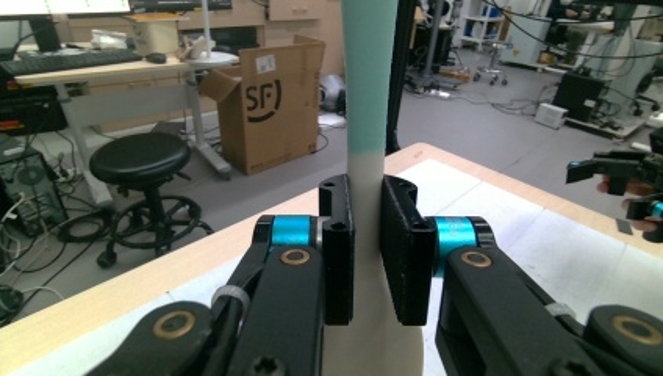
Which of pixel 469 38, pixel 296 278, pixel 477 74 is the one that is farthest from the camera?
pixel 469 38

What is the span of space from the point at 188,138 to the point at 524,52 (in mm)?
4130

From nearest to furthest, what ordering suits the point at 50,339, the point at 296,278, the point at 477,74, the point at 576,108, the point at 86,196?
the point at 296,278, the point at 50,339, the point at 86,196, the point at 576,108, the point at 477,74

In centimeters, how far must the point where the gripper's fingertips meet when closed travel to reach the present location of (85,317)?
42.5

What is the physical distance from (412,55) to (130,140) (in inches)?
122.64

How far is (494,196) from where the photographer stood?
0.676 metres

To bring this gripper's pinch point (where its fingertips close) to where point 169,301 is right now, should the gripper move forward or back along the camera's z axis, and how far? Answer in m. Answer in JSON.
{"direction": "forward", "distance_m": 0.300}

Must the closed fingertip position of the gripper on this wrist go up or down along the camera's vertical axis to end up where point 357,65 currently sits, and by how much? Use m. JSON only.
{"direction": "up", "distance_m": 0.038}

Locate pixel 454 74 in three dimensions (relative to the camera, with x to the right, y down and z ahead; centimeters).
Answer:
(131.7, -122.3, 364.1)

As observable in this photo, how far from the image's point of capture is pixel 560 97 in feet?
9.011

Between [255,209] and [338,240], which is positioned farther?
[255,209]

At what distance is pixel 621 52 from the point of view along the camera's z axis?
2.704 metres

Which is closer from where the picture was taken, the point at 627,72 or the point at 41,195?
the point at 41,195

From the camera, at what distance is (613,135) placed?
8.482ft

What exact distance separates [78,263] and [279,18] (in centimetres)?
219.2

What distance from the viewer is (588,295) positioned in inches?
18.36

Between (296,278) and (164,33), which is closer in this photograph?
(296,278)

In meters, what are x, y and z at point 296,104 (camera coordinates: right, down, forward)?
(-0.203, -0.479, 1.938)

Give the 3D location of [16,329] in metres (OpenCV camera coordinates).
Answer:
(-0.346, 0.155, 0.371)

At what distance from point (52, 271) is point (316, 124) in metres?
1.466

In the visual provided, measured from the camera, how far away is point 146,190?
121.0 cm

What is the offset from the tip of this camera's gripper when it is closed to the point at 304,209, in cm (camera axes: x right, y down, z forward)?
(-5.9, 3.0, 49.3)

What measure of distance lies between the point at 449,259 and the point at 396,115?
1606mm

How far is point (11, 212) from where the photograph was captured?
1.343 metres

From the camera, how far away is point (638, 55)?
2.558 metres

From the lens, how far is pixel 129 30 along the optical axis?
1684 millimetres

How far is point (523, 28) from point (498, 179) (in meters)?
4.101
